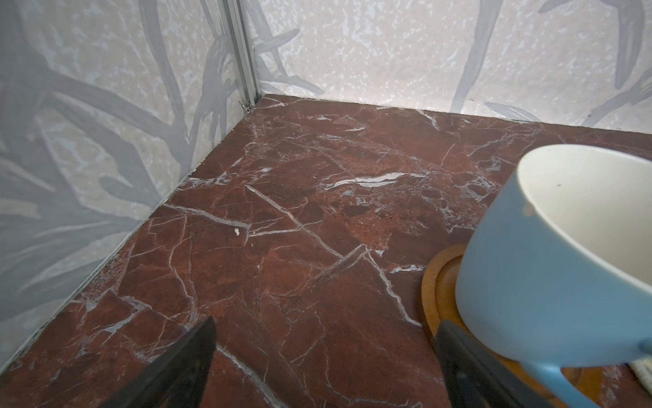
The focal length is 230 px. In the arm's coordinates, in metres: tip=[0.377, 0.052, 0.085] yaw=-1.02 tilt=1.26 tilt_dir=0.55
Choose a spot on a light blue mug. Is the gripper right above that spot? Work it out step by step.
Light blue mug: at (550, 269)
Going straight down, the gripper lands at: (325, 379)
Error right in the image ≈ 0.087 m
Error up in the image ≈ 0.012 m
Image right, in the arm's axes = (cos(yaw), sin(yaw)) = (cos(-1.02), sin(-1.02)) = (0.523, -0.852)
Image up, in the arm's axes = (-sin(yaw), cos(yaw)) = (0.852, 0.523)
Move = error right · image right + error up · image up = 0.087 · (0.523, -0.852) + 0.012 · (0.852, 0.523) = (0.056, -0.068) m
New position = tip + move = (0.377, 0.052) + (0.056, -0.068) = (0.433, -0.016) m
Distance to move = √(0.056² + (-0.068)²) = 0.088 m
Lined up (within 0.02 m)? 0.088 ≥ 0.02, so no
